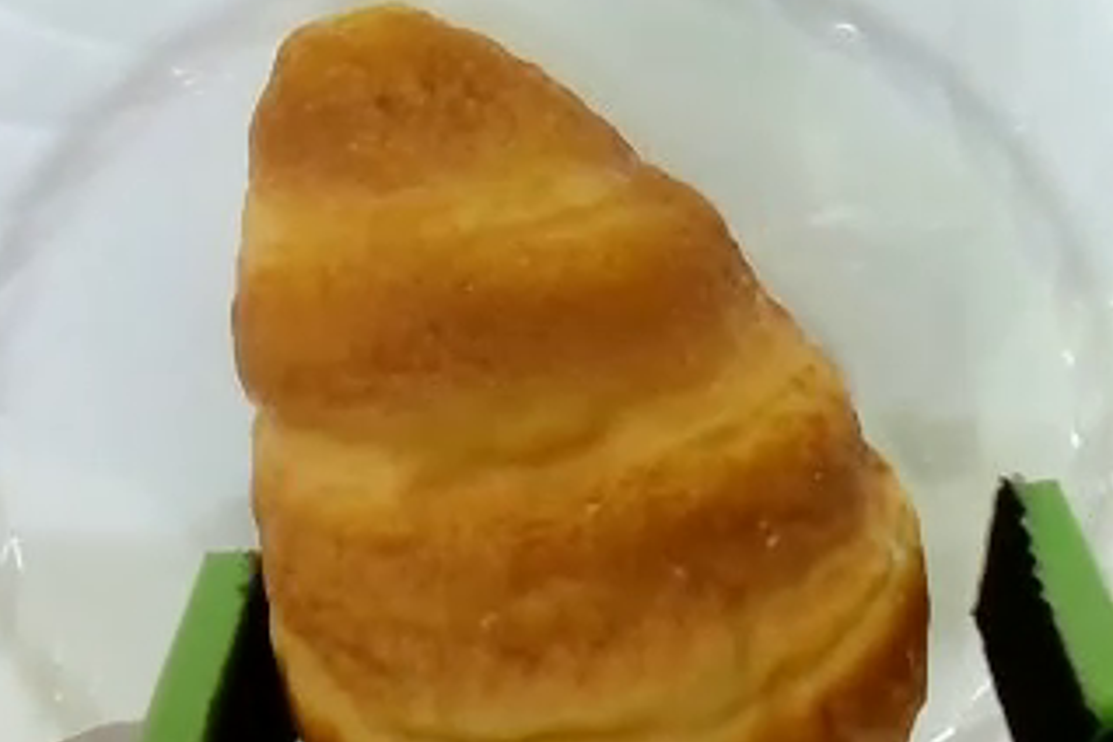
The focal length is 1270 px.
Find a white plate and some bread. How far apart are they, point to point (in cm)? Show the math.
White plate: at (1090, 43), depth: about 12.8 cm
Bread: at (565, 533), depth: about 10.9 cm
Gap in the image plane: about 7.4 cm
Depth gap = 12.8 - 10.9 = 1.9 cm
Straight-line distance = sqrt(gap in the image plane^2 + depth gap^2) = sqrt(7.4^2 + 1.9^2) = 7.6 cm
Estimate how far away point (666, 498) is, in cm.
11.1
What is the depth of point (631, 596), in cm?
10.9
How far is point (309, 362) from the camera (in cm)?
11.4
